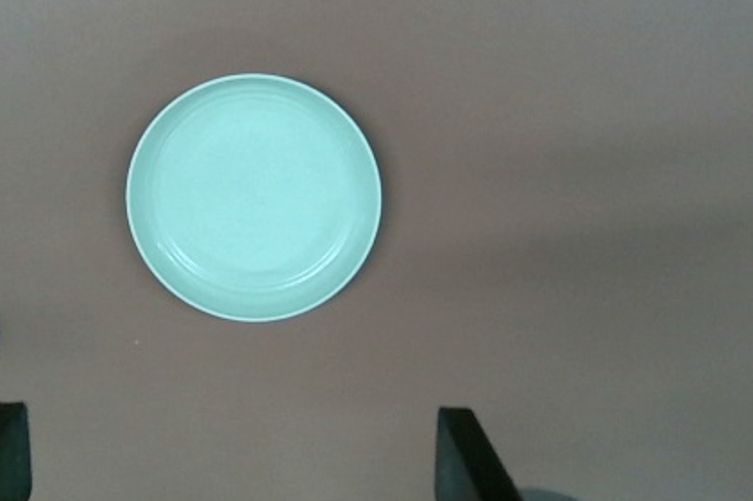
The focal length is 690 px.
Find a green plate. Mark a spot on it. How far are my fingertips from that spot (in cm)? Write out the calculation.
Where the fingertips would meet: at (239, 423), depth ≈ 16.4 cm
Green plate: at (254, 197), depth ≈ 55.8 cm
Ahead = object depth - fingertip depth = 55.8 - 16.4 = 39.4 cm
Right of the fingertips ≈ -1.4 cm
Down from the fingertips ≈ -3.8 cm
Distance = √(ahead² + right² + down²) = √(39.4² + (-1.4)² + (-3.8)²) = 39.6 cm
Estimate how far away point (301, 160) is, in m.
0.551
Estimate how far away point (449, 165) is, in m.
0.554
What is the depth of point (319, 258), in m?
0.564
